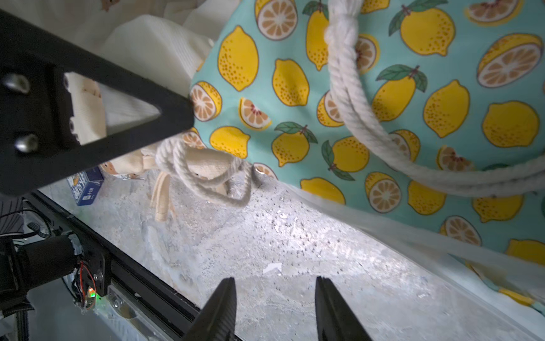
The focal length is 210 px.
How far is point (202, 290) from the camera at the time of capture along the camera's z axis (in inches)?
9.36

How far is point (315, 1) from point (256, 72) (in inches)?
1.74

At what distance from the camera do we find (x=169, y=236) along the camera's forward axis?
0.259 meters

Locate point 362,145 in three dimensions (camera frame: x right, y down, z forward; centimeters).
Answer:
(4.9, -1.3, 11.7)

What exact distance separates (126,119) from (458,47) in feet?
0.547

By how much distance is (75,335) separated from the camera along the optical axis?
413mm

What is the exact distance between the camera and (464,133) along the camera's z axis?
4.34 inches

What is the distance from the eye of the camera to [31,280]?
310 mm

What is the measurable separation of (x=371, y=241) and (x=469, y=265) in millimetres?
52

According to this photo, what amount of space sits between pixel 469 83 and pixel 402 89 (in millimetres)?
29

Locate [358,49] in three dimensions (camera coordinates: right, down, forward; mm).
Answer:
(45, -59, 113)

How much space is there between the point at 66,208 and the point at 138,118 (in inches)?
17.74

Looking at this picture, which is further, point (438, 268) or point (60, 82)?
point (438, 268)

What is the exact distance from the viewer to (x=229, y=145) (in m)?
0.116

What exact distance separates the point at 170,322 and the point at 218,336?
27.7 cm

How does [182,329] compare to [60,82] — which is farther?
[182,329]

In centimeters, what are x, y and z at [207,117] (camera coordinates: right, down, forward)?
(-3.6, -2.7, 11.6)

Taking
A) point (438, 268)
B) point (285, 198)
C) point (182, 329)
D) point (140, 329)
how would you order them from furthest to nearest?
point (140, 329) → point (182, 329) → point (285, 198) → point (438, 268)

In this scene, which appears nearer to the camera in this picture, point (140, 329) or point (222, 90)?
point (222, 90)

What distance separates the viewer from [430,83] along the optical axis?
4.32 inches

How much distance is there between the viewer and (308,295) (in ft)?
0.572

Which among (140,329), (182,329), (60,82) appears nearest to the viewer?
(60,82)

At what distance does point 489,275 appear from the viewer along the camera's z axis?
12.3 centimetres
